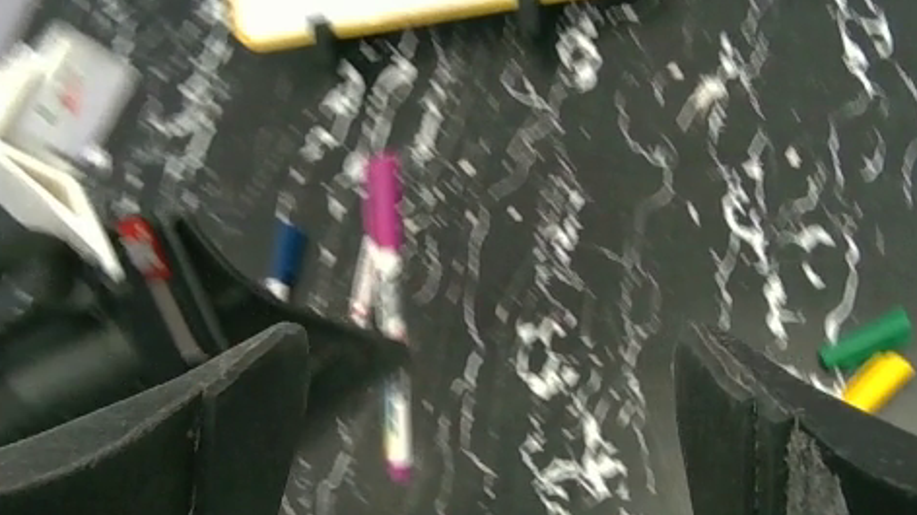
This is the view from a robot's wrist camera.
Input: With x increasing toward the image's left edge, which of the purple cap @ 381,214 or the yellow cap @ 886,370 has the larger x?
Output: the purple cap
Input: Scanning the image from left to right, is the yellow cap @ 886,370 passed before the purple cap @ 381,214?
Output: no
